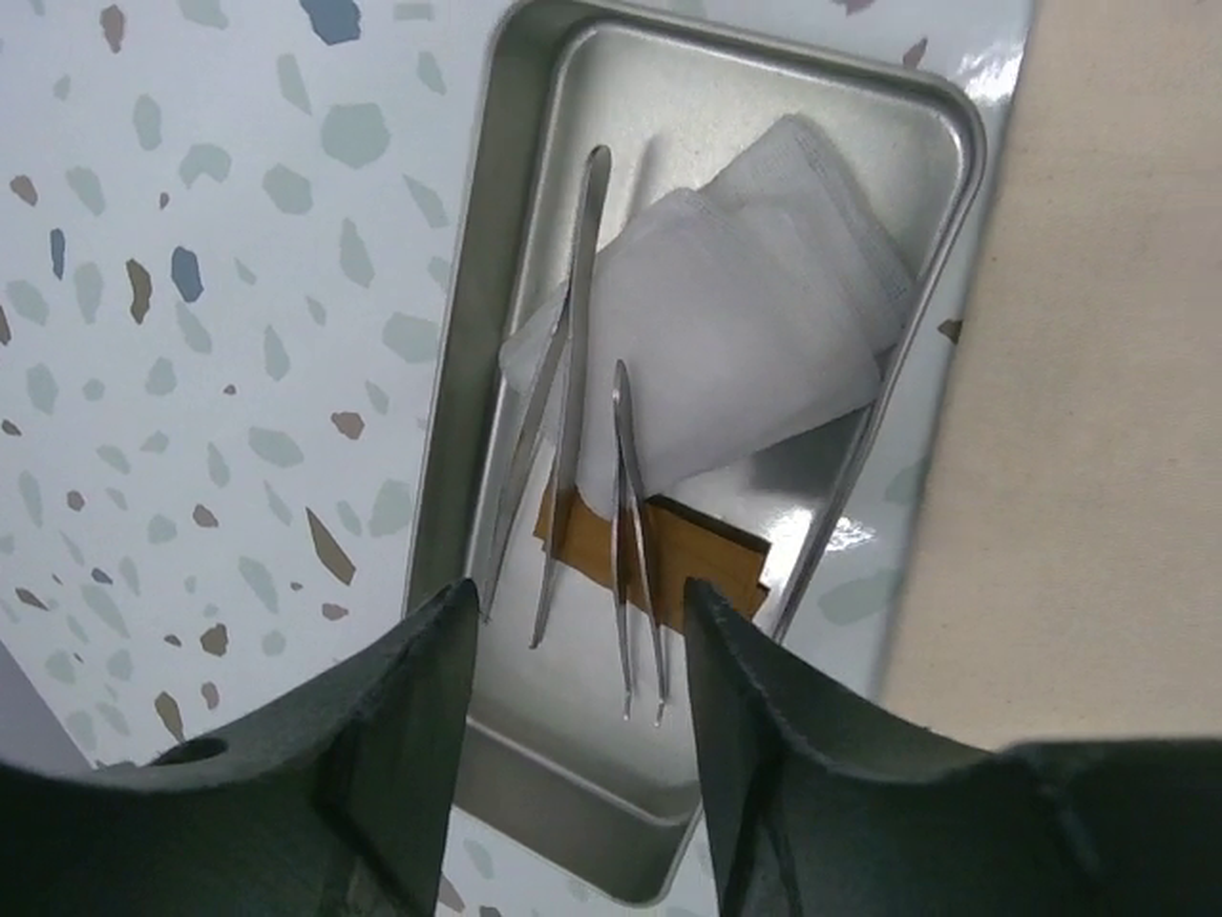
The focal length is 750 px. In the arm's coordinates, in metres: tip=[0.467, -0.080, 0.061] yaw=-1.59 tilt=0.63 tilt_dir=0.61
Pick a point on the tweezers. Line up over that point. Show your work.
Tweezers: at (631, 524)
Spot straight below the gripper: (644, 521)
Error right in the picture ~ -0.004 m
Error up in the picture ~ -0.002 m
Picture right, in the arm's axes = (cos(yaw), sin(yaw)) = (cos(-1.59), sin(-1.59)) = (-0.019, -1.000)
Picture up, in the arm's axes = (-sin(yaw), cos(yaw)) = (1.000, -0.019)
Move = error right * picture right + error up * picture up = -0.004 * (-0.019, -1.000) + (-0.002) * (1.000, -0.019) = (-0.002, 0.004) m
New position = tip + move = (0.467, -0.080) + (-0.002, 0.004) = (0.465, -0.076) m
Length of the move = sqrt((-0.002)**2 + 0.004**2) = 0.004 m
Lined up already (within 0.02 m)? 0.004 < 0.02, so yes
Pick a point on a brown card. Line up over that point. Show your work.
Brown card: at (697, 545)
Spot straight below the gripper: (644, 521)
Error right in the picture ~ 0.012 m
Error up in the picture ~ -0.006 m
Picture right, in the arm's axes = (cos(yaw), sin(yaw)) = (cos(-1.59), sin(-1.59)) = (-0.019, -1.000)
Picture up, in the arm's axes = (-sin(yaw), cos(yaw)) = (1.000, -0.019)
Move = error right * picture right + error up * picture up = 0.012 * (-0.019, -1.000) + (-0.006) * (1.000, -0.019) = (-0.006, -0.012) m
New position = tip + move = (0.467, -0.080) + (-0.006, -0.012) = (0.461, -0.092) m
Length of the move = sqrt((-0.006)**2 + (-0.012)**2) = 0.013 m
Lined up already (within 0.02 m)? 0.013 < 0.02, so yes
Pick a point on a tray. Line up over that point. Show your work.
Tray: at (592, 788)
Spot straight below the gripper: (644, 521)
Error right in the picture ~ -0.018 m
Error up in the picture ~ -0.094 m
Picture right, in the arm's axes = (cos(yaw), sin(yaw)) = (cos(-1.59), sin(-1.59)) = (-0.019, -1.000)
Picture up, in the arm's axes = (-sin(yaw), cos(yaw)) = (1.000, -0.019)
Move = error right * picture right + error up * picture up = -0.018 * (-0.019, -1.000) + (-0.094) * (1.000, -0.019) = (-0.094, 0.020) m
New position = tip + move = (0.467, -0.080) + (-0.094, 0.020) = (0.373, -0.060) m
Length of the move = sqrt((-0.094)**2 + 0.020**2) = 0.096 m
Lined up already (within 0.02 m)? 0.096 >= 0.02, so no
